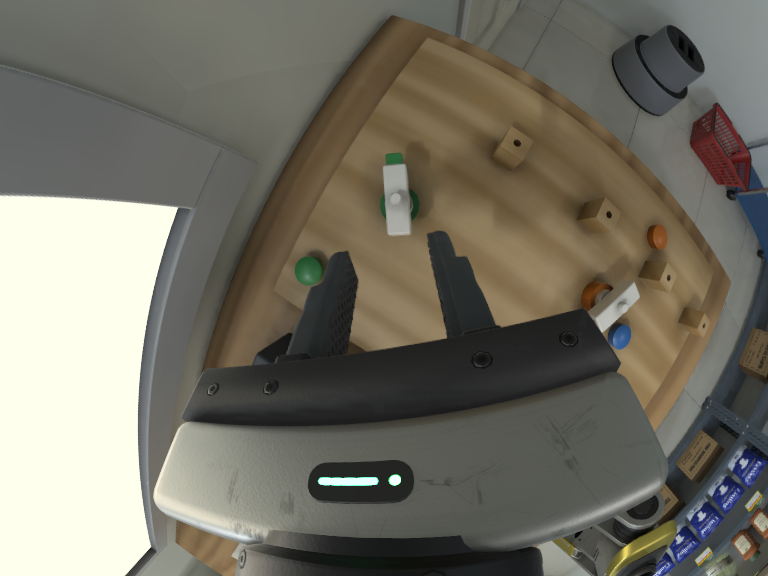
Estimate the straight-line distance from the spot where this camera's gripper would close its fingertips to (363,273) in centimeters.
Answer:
13.6

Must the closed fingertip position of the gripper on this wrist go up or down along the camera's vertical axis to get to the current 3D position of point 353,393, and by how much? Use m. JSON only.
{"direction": "down", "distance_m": 0.039}

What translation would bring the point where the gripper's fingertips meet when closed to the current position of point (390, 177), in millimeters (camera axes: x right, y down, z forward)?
(1, -72, 69)

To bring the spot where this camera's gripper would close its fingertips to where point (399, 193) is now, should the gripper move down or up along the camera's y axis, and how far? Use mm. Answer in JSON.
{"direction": "up", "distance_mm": 57}

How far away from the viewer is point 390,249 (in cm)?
27.9

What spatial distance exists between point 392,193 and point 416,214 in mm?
43

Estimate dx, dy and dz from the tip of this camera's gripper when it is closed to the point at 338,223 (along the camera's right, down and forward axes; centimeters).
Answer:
(-4.9, -4.8, 13.0)

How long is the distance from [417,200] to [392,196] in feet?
0.139

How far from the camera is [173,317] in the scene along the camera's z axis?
0.675 ft

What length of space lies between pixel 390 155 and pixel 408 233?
6.7cm

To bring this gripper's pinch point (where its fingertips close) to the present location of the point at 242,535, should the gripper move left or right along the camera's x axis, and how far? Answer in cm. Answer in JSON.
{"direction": "left", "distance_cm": 3.0}

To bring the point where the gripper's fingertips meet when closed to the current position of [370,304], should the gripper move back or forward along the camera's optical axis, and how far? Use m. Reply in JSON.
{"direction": "forward", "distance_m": 0.137}

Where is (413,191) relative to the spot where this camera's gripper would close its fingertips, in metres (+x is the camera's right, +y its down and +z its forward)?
(0.023, -0.070, 0.097)

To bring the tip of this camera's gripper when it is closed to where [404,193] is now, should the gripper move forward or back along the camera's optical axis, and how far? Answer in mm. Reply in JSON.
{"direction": "forward", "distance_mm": 69}

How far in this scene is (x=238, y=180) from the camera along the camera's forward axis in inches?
7.93

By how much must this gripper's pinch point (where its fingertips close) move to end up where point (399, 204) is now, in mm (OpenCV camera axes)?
(8, -49, 69)

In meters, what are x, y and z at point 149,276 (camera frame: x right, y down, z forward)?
(-0.185, -0.009, 0.177)

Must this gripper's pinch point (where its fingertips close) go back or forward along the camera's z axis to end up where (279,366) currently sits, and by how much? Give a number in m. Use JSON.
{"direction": "back", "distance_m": 0.081}

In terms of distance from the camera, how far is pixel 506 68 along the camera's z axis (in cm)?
24.2

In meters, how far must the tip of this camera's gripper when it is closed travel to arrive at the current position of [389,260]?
0.129
